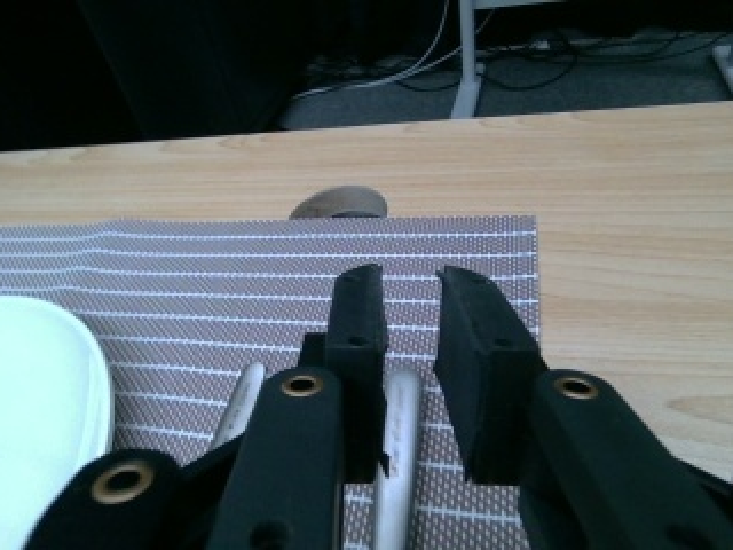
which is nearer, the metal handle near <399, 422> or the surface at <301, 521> the surface at <301, 521>
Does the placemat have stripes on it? Yes, pale stripes.
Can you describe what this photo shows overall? A black two-fingered gripper reaches over a light wooden table with a striped woven placemat on it. Silvery metal handles lie on the mat, with part of a white round dish at the left. Beyond the table, there is a dark area with cables on the floor.
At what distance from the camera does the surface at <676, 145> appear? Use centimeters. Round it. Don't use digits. twenty-three centimetres
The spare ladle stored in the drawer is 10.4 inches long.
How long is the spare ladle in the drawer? The spare ladle is 10.4 inches long.
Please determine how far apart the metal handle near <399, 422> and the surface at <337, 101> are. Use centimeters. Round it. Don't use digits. one hundred seventy-three centimetres
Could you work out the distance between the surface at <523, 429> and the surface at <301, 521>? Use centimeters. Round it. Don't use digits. four centimetres
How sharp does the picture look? Somewhat soft and low-resolution.
